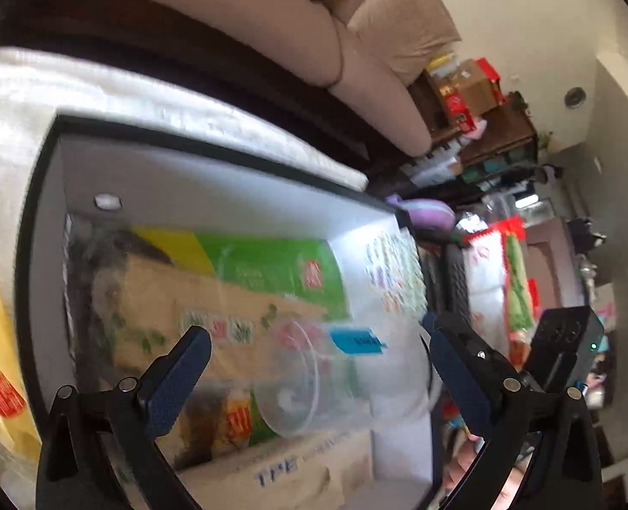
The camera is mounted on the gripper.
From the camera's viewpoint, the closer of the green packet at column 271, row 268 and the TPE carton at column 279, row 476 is the TPE carton.
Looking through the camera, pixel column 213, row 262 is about 20 centimeters away.
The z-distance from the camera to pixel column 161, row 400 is 6 centimeters.
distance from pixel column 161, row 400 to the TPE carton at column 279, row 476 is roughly 17 centimeters
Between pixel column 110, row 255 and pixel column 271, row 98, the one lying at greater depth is pixel column 271, row 98.
